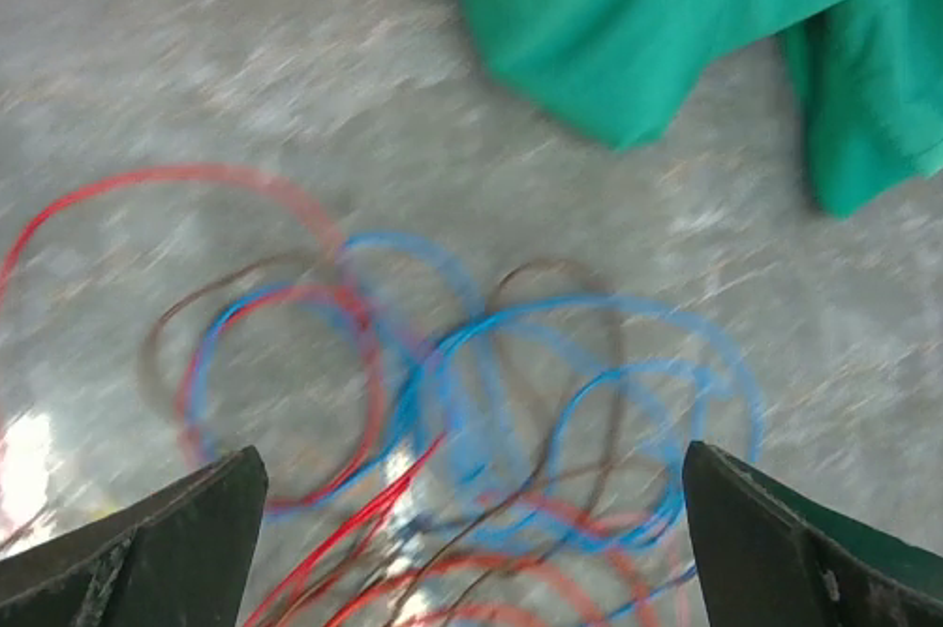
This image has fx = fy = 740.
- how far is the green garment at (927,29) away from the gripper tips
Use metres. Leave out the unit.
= 0.282
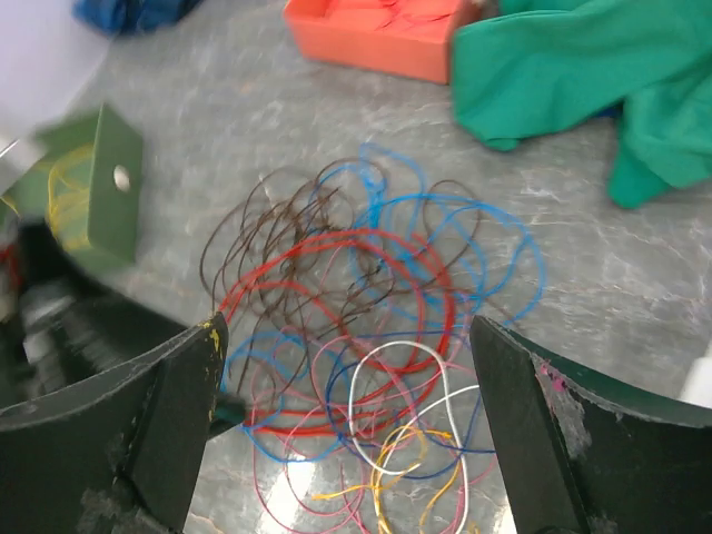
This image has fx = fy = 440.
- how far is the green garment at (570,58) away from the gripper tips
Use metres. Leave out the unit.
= 0.352
